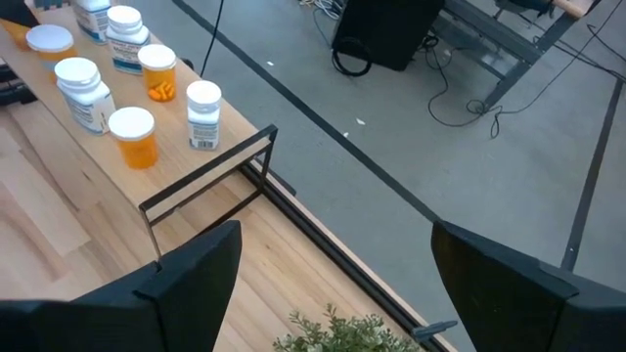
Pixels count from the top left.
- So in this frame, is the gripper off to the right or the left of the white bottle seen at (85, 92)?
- right
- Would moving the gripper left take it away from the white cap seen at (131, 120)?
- no
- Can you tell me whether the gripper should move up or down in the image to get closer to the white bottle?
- up
